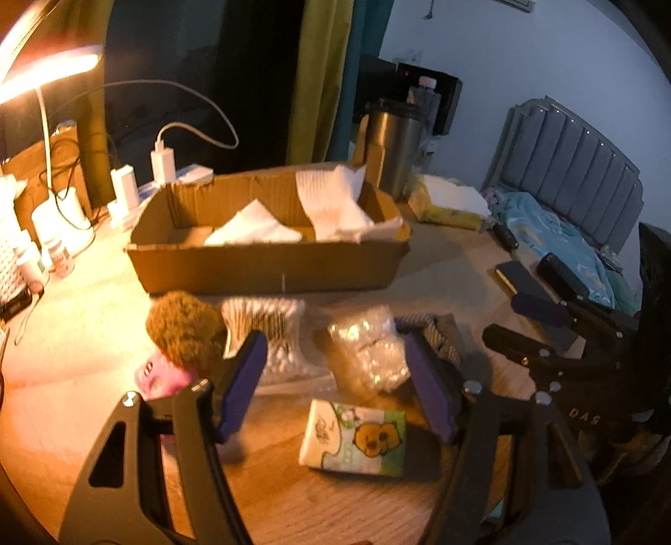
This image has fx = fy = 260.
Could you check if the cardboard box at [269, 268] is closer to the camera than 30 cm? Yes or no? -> yes
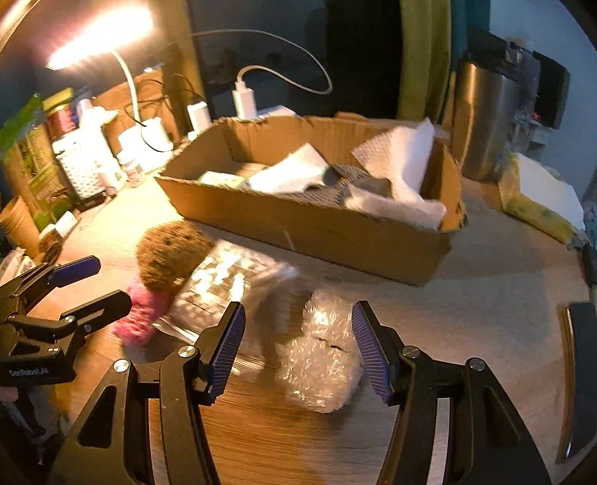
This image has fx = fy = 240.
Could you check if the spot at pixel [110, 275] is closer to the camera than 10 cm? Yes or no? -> no
